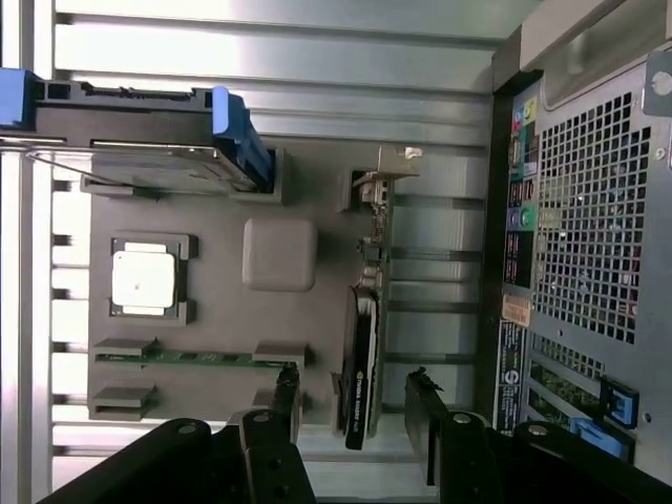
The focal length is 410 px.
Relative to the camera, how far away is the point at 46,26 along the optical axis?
29.7 cm

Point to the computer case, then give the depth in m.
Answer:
[588,232], 0.205 m

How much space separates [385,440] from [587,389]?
16.1cm

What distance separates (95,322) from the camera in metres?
0.299

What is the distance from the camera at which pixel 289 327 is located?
30.6 cm

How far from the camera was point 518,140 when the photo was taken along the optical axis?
279 mm

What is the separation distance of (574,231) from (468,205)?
0.101 meters

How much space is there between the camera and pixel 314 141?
31.0cm

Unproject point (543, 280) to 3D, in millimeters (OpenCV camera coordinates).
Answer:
(124, 14, 245)

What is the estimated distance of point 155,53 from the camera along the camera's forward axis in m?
0.301

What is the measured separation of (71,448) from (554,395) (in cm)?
34.9

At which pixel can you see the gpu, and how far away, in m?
(368,316), 0.229 m

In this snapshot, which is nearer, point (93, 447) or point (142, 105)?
point (142, 105)

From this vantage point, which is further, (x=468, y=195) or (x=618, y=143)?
(x=468, y=195)

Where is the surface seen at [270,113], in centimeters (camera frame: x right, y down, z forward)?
(-4.8, -10.6, 30.5)

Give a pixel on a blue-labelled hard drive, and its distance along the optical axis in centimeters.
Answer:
(138, 158), 16.5 centimeters

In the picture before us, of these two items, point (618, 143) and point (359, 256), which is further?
point (359, 256)

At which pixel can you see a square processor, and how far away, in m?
(143,277), 0.283 m

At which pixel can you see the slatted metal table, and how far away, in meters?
(264,54), 0.303 meters

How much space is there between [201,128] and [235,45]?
0.626 feet

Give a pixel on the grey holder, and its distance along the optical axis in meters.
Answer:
(222, 316), 0.302 meters

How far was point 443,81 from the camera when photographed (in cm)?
30.7

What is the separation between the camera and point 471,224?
31.2 cm
